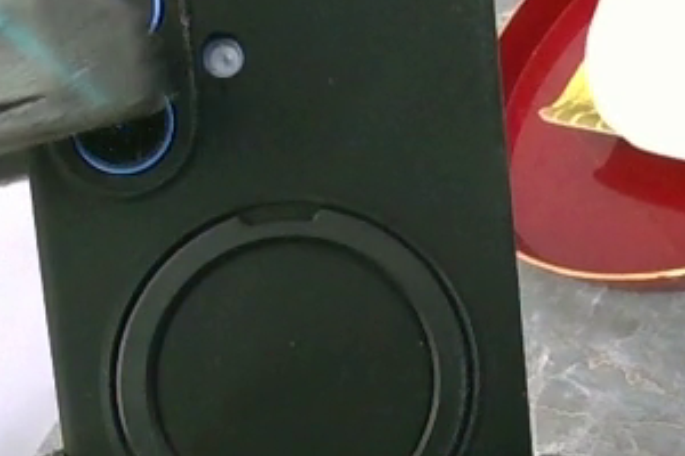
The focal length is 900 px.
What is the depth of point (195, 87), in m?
0.134
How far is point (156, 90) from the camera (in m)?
0.119
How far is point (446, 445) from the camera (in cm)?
14.1
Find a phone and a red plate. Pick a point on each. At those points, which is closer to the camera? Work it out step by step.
Phone: at (279, 254), depth: about 13.8 cm
Red plate: at (619, 215), depth: about 45.3 cm
Compare the depths: 13.8 < 45.3
Answer: phone
